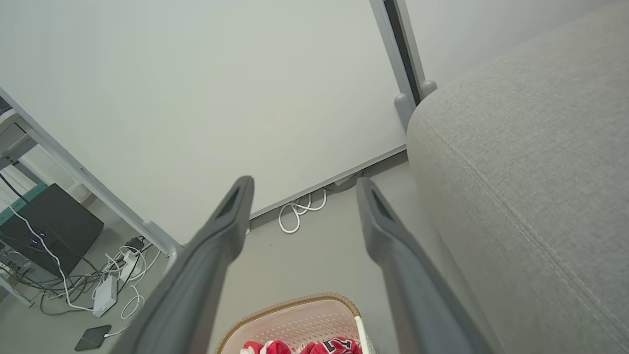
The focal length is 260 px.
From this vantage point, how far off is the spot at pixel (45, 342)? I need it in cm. 105.8
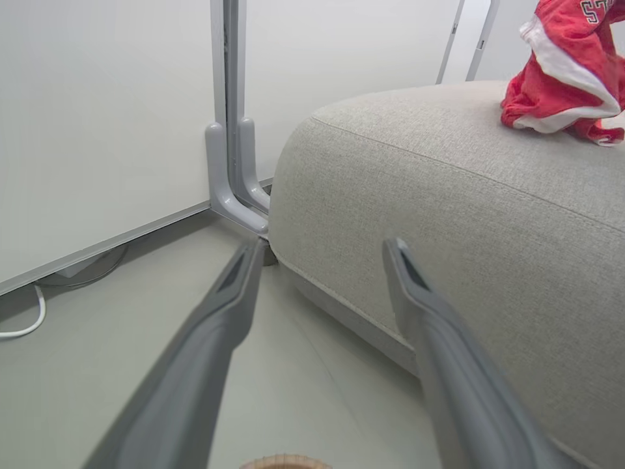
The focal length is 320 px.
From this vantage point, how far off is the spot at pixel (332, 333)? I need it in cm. 53.9
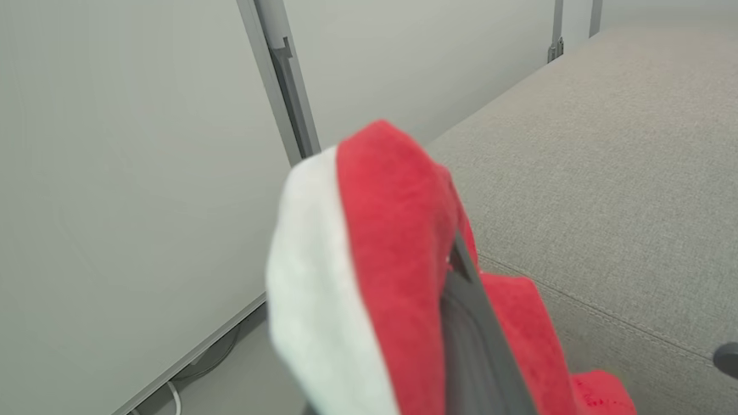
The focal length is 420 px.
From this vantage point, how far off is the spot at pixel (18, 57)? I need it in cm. 48.0
